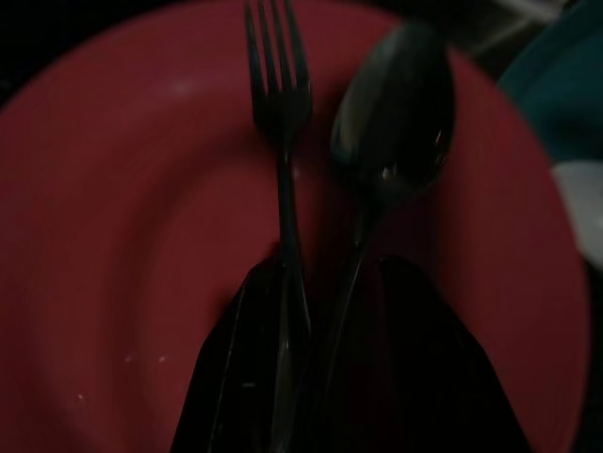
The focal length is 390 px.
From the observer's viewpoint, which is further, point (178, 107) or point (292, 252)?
point (178, 107)

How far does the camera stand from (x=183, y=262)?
0.132 metres

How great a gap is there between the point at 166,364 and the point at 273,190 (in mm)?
67

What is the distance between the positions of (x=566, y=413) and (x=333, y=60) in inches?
5.25

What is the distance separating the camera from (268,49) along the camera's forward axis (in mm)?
151

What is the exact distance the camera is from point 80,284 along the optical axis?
0.129 metres

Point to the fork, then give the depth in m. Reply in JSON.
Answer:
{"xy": [280, 142], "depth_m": 0.142}

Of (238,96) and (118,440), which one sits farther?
(238,96)

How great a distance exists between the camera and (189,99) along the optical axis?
0.503 feet

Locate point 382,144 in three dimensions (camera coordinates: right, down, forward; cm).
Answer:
(2.4, -2.4, 11.6)

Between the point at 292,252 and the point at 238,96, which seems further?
the point at 238,96

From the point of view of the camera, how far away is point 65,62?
0.474 feet

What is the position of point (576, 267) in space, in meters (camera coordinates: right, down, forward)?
(0.078, 0.012, 0.108)

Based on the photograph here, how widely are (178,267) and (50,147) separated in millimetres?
67

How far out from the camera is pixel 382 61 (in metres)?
0.127

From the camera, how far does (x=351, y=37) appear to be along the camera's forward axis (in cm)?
14.6

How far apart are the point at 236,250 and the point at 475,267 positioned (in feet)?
0.253

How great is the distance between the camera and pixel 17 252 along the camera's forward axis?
0.418 feet
